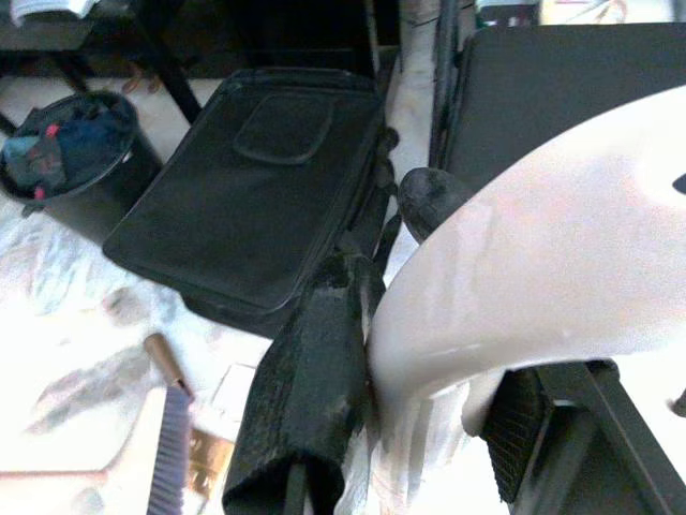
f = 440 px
1. Pixel (99, 359) is how far from the camera?
35.1 inches
2. Along the viewing direction, how far away is pixel (465, 83)?
21.0 inches
3. I want the depth gap: how far behind pixel (140, 493) is pixel (107, 18)?
4.2 inches
4. Work out how far pixel (13, 332) is from the camera's viewpoint.
37.8 inches
5. Of pixel (26, 438) and pixel (443, 105), which one is farther from the camera?
Pixel (26, 438)
